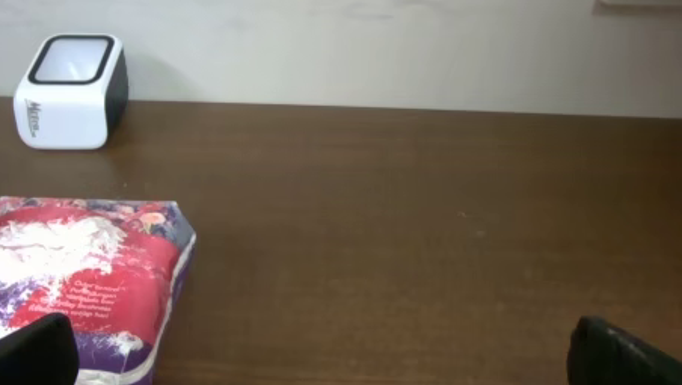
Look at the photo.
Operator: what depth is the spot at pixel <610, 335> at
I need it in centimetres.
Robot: The spot at pixel <610, 335> sits about 8.6 centimetres away.
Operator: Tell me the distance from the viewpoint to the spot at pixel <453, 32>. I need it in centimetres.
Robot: 58.5 centimetres, roughly.
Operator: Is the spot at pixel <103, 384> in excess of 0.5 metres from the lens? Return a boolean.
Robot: false
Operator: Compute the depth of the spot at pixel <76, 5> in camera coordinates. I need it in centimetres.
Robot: 54.4 centimetres from the camera.
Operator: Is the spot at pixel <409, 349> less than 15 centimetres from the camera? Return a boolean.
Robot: false
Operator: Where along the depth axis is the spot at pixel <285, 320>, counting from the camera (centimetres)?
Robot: Close to 32.1 centimetres.
